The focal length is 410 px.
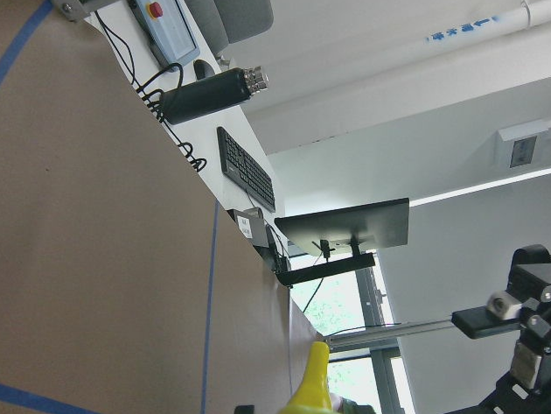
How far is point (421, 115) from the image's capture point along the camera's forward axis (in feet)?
7.36

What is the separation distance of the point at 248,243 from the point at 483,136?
6.702ft

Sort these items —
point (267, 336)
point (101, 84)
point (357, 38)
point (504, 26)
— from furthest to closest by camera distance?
point (357, 38)
point (504, 26)
point (267, 336)
point (101, 84)

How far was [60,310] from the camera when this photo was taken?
0.35 m

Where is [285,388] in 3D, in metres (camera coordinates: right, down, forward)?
(0.022, 0.387, 0.867)

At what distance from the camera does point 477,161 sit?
2.54m

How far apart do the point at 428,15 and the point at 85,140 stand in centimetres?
251.6

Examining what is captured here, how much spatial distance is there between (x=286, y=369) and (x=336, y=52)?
2.13 meters

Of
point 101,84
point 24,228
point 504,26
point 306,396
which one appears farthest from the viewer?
point 504,26

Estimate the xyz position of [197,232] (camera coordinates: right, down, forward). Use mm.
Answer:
(-123, 40, 639)

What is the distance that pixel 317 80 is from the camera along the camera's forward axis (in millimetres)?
2468

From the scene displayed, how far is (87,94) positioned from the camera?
45.7 centimetres

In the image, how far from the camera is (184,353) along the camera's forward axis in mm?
526

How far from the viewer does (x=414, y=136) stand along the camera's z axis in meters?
2.35

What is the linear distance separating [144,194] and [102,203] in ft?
0.28

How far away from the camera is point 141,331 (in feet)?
1.48

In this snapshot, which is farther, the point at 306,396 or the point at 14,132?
the point at 14,132

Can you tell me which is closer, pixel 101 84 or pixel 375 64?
pixel 101 84

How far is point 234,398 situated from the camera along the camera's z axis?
2.073 ft

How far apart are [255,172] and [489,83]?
1.54 meters

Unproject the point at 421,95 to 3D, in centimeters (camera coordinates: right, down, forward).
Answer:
(81.0, -61.8, 225.8)

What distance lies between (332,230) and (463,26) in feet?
5.89

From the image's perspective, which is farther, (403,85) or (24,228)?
(403,85)
